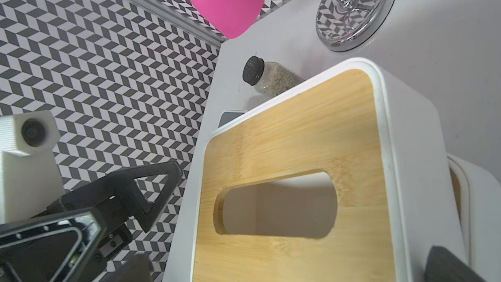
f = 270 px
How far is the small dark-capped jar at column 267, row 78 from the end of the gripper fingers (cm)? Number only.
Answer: 35.6
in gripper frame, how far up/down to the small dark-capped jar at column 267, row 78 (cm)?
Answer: 6.5 down
